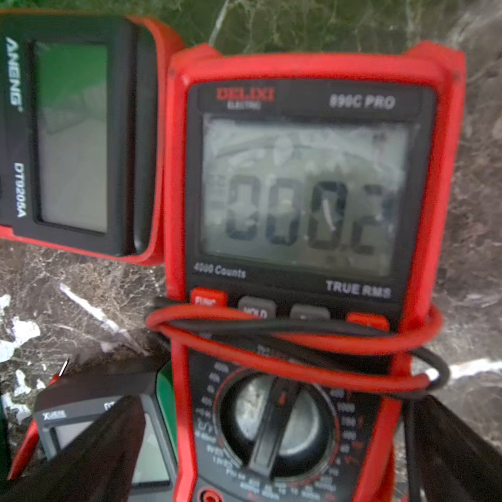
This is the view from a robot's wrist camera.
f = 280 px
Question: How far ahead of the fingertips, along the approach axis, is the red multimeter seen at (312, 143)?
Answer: 15 mm

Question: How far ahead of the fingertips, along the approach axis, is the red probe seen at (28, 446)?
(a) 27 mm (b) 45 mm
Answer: (b) 45 mm

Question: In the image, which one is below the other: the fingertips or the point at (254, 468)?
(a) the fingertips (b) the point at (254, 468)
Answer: (b) the point at (254, 468)

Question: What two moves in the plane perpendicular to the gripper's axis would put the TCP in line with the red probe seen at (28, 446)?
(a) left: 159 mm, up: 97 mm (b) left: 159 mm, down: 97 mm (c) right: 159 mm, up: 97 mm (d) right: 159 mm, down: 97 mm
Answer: (b) left: 159 mm, down: 97 mm

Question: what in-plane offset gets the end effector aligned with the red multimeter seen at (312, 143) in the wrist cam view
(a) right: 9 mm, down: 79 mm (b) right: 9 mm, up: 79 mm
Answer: (b) right: 9 mm, up: 79 mm

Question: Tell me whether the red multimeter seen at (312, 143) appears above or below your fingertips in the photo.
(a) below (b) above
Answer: (b) above

